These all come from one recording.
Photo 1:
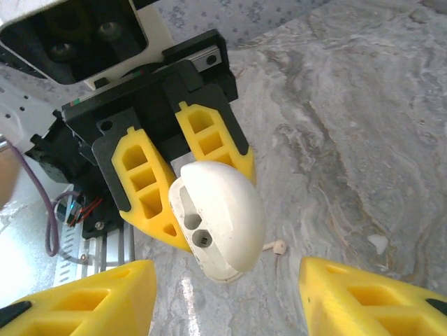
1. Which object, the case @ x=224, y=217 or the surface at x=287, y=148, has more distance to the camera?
surface at x=287, y=148
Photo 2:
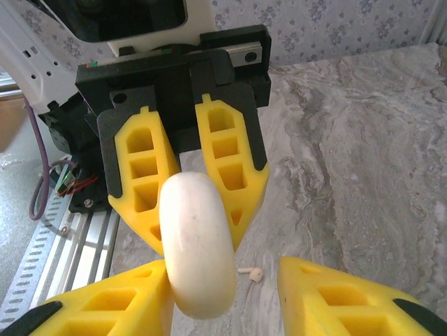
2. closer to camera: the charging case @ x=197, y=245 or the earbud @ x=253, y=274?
charging case
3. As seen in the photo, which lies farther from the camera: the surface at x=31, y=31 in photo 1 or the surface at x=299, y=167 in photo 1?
surface at x=299, y=167 in photo 1
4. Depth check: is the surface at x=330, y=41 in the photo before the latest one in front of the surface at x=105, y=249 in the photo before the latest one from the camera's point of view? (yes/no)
no
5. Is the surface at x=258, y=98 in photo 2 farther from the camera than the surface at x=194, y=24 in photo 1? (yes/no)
no
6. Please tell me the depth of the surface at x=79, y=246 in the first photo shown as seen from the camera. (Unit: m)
0.430
